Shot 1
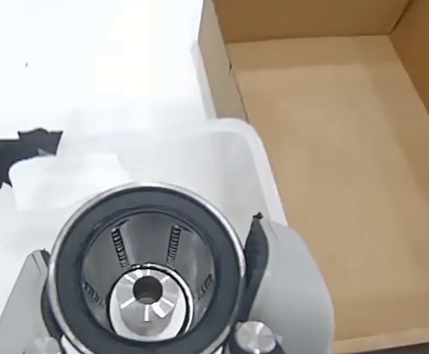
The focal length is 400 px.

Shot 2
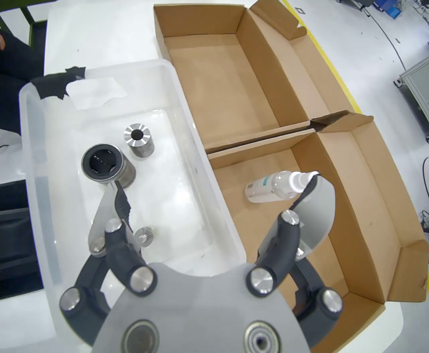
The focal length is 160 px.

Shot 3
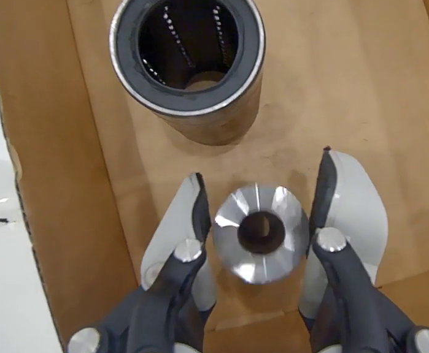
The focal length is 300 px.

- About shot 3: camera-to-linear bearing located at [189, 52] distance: 13.8 cm
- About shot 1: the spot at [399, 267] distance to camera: 31.7 cm
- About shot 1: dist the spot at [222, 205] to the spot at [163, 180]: 4.9 cm
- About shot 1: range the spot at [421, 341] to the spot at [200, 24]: 33.3 cm
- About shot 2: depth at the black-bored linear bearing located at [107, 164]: 24.3 cm
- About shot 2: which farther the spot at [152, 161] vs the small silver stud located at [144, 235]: the spot at [152, 161]
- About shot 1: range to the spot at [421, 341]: 22.1 cm
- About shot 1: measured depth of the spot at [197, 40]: 42.6 cm
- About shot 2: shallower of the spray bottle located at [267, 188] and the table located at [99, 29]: the spray bottle
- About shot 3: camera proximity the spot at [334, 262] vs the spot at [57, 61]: the spot at [334, 262]
